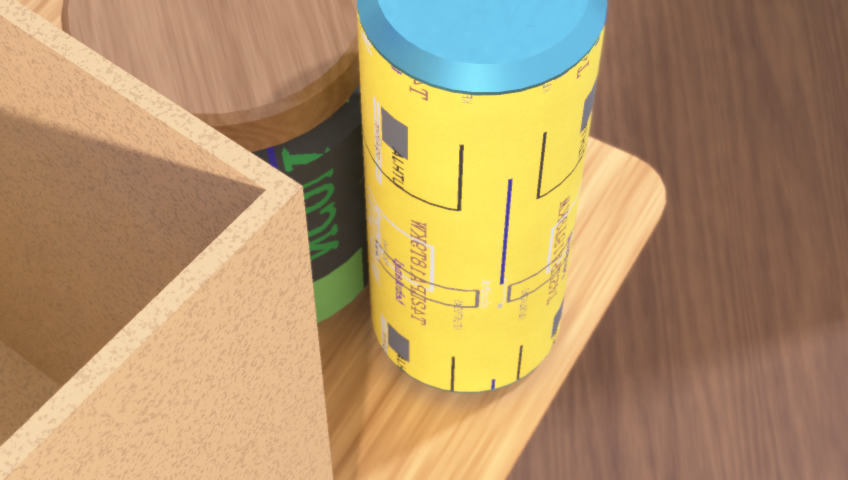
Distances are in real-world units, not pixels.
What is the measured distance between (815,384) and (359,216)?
94.4 centimetres

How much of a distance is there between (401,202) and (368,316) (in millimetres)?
86

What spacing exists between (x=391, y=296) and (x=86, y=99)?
13.8cm

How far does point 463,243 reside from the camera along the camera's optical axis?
353mm

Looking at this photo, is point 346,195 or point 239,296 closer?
point 239,296

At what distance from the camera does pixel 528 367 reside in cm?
41.2

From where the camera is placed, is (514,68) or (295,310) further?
(514,68)

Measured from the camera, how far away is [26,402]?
41.1cm

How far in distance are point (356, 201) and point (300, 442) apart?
101 mm

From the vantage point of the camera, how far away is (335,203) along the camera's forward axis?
1.261 feet

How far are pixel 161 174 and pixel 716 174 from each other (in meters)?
1.169

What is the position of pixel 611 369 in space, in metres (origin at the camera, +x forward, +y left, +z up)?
(1.278, -0.157, -0.108)

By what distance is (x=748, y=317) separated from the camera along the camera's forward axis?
4.288ft

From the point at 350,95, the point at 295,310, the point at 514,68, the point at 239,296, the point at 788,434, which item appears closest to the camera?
the point at 239,296

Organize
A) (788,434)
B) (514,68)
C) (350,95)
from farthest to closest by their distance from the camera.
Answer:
(788,434) > (350,95) > (514,68)

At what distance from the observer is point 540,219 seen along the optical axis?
0.353 meters

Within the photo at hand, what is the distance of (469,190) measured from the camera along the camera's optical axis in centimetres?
33.6

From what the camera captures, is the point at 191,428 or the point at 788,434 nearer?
the point at 191,428

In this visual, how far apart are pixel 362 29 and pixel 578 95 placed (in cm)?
4.8

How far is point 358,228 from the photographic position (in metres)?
0.403

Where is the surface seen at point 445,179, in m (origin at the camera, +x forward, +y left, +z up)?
(0.334, -0.005, 0.013)

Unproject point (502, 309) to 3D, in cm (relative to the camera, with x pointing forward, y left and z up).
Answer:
(37.9, -1.9, -1.7)

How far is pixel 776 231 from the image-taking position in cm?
135.8
